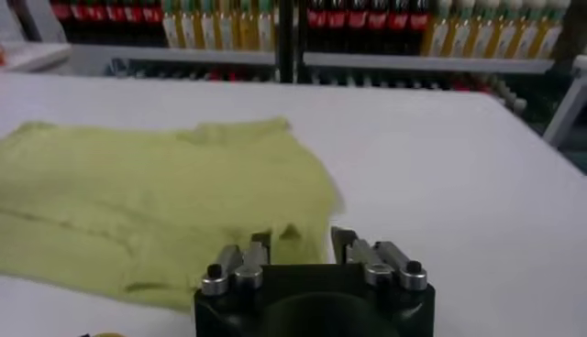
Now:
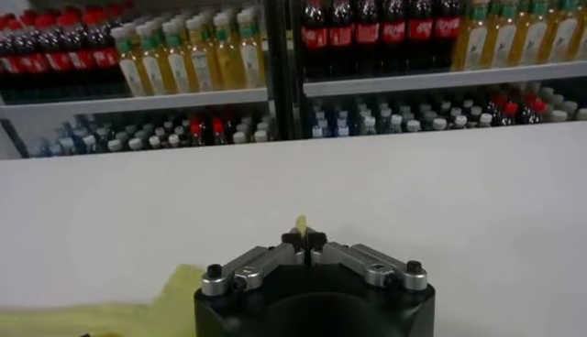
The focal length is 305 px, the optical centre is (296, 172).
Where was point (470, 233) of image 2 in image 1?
[361, 131]
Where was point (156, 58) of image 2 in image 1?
[191, 19]
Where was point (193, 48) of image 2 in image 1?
[220, 14]
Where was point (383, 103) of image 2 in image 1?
[367, 77]
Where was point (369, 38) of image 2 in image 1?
[357, 24]
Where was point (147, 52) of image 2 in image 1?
[185, 14]
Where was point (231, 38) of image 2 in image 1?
[251, 10]
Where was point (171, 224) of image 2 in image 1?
[214, 115]
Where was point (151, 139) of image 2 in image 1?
hidden
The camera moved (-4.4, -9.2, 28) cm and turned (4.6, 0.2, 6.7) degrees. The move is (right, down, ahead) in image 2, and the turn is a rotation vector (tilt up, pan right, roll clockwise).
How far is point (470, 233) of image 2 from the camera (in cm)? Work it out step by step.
Same point in image 1: (361, 131)
Lens distortion: small
With the camera's turn undone = (361, 131) rotated by (-4.6, -0.2, -6.7) degrees = (356, 149)
Disparity in x = 356 - 470 = -114 px
Pixels from centre = 356 - 296 = 60 px
Depth = (focal length * move right - pixels from centre * move ahead) / disparity = (305 * (-4.4) - 60 * 28) / (-114) = (-1342 - 1680) / (-114) = -3022 / (-114) = 26.5 cm
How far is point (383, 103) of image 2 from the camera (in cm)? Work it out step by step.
Same point in image 1: (367, 77)
Lens distortion: small
With the camera's turn undone = (367, 77) rotated by (-4.6, -0.2, -6.7) degrees = (354, 96)
Disparity in x = 354 - 383 = -29 px
Pixels from centre = 354 - 296 = 58 px
Depth = (focal length * move right - pixels from centre * move ahead) / disparity = (305 * (-4.4) - 58 * 28) / (-29) = (-1342 - 1624) / (-29) = -2966 / (-29) = 102.3 cm
